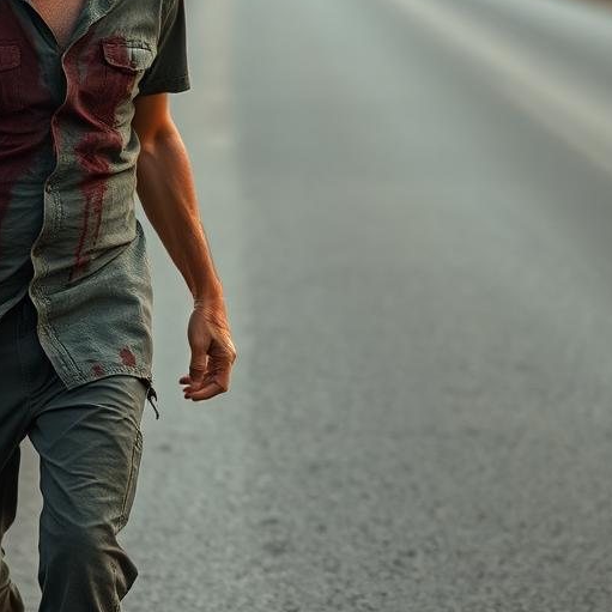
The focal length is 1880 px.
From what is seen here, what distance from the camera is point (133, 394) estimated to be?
334 cm

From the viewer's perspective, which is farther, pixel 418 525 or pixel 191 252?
pixel 418 525

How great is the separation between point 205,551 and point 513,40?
17.9 metres

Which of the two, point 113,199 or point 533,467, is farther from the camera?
point 533,467

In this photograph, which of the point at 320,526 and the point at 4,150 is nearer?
the point at 4,150

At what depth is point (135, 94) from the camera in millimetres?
3473

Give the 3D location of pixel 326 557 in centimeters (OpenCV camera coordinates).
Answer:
(5, 66, 500)

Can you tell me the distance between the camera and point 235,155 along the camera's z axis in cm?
1278

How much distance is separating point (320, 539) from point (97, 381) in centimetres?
197

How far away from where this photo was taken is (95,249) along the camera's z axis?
337 centimetres

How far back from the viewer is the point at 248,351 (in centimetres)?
741

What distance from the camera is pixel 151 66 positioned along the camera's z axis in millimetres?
3502

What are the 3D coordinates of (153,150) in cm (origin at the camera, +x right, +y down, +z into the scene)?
(-30, -30, 363)

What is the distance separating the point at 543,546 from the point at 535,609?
0.48 meters

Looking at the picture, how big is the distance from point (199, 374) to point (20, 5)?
31.1 inches

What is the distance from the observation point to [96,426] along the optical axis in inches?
127

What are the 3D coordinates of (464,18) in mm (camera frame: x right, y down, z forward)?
(2179, -3956, 25709)

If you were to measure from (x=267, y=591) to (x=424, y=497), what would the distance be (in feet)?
3.01

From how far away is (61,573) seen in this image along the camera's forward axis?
3120 millimetres

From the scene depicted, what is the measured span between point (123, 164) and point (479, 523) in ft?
7.24

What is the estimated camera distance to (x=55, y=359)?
10.8ft
